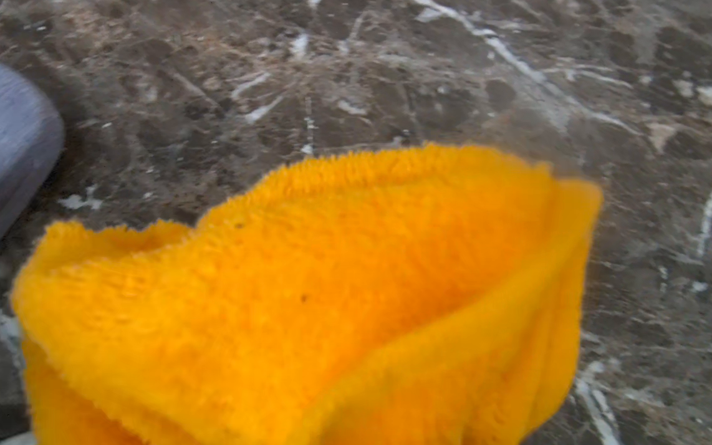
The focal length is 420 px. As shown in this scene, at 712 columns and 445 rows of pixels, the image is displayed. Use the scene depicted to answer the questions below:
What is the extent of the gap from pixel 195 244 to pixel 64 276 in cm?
2.6

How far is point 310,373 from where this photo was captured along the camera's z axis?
0.237ft

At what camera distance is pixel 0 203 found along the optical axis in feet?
0.66

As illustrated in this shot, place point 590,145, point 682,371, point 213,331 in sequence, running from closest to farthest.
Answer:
point 213,331 < point 682,371 < point 590,145

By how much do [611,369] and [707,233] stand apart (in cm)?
8.3

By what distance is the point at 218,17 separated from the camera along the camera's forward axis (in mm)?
251

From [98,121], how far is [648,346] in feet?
1.01

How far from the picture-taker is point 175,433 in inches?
3.01

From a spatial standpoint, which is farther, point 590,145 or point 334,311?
point 590,145

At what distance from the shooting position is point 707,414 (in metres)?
0.20

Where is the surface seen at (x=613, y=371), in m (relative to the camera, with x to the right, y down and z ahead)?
(0.123, 0.067, 0.201)

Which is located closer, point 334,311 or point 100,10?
point 334,311

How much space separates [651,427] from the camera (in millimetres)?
195

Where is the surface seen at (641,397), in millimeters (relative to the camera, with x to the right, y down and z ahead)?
(135, 78, 198)

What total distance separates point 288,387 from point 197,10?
0.797ft

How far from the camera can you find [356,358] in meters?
0.07

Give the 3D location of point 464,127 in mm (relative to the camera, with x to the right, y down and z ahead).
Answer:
(58, -46, 233)

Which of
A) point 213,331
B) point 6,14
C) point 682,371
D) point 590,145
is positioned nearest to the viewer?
point 213,331

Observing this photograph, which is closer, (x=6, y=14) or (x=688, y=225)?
(x=688, y=225)

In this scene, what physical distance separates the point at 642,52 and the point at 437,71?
0.366ft

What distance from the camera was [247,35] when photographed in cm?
24.8

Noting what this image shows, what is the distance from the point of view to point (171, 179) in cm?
22.6

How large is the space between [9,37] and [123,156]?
105 mm
